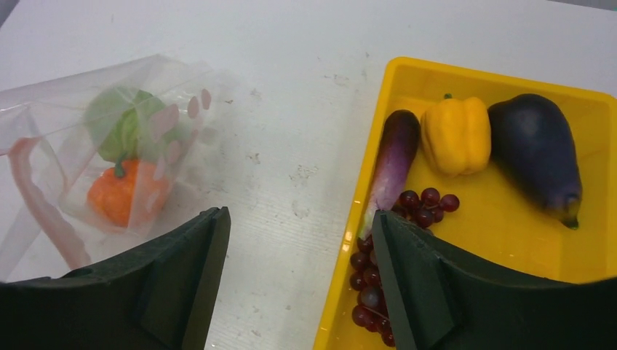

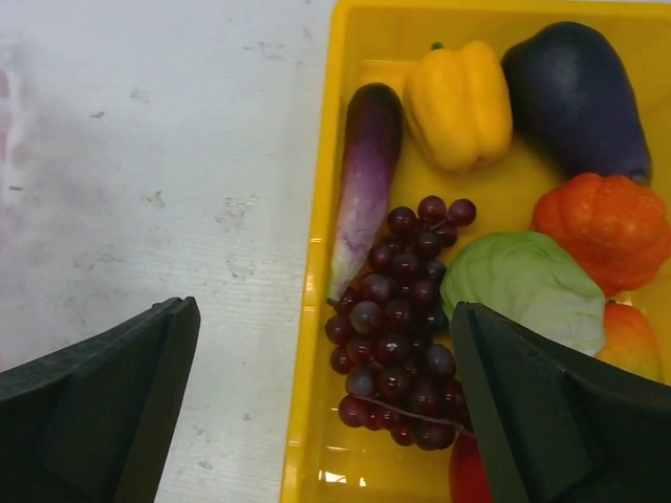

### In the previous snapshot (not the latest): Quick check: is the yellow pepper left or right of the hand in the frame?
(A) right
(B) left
A

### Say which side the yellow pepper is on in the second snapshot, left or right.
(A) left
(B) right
B

